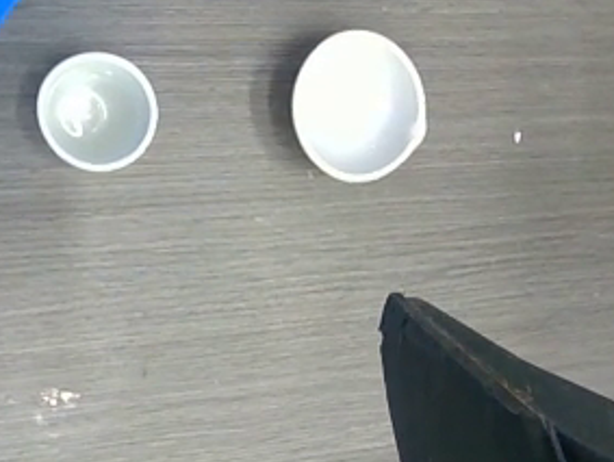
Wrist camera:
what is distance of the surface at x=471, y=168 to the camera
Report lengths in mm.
~429 mm
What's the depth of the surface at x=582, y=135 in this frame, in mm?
~454 mm
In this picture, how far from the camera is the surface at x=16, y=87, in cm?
~33.4 cm
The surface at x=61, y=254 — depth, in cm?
~34.9 cm
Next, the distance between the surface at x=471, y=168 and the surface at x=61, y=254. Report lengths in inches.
~8.0 in
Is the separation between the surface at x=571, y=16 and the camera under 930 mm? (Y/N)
Y
